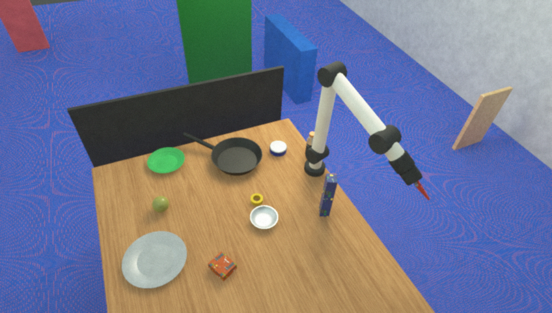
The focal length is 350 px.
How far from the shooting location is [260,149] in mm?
1655

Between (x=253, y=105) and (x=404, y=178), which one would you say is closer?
(x=404, y=178)

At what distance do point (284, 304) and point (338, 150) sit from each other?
1.753 m

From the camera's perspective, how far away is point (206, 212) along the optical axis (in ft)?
4.691

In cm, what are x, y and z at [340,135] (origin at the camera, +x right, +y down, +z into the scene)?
(54.3, -17.2, 289.7)

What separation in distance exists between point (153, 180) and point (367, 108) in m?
0.969

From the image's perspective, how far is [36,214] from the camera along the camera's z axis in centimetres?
221.6

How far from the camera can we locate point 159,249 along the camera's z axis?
129.8 cm

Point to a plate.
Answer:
(165, 160)

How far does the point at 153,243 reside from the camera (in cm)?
131.2

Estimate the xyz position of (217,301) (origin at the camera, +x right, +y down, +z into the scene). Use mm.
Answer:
(-200, 491, 1173)

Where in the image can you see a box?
(222, 266)

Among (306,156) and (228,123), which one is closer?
(306,156)

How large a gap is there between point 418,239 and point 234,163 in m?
1.339

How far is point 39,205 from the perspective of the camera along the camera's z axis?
2.271 metres

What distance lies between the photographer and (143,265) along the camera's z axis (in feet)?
4.097

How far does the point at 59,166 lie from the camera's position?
251.9cm

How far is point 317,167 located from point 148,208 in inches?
29.50

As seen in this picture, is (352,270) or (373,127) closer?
(373,127)
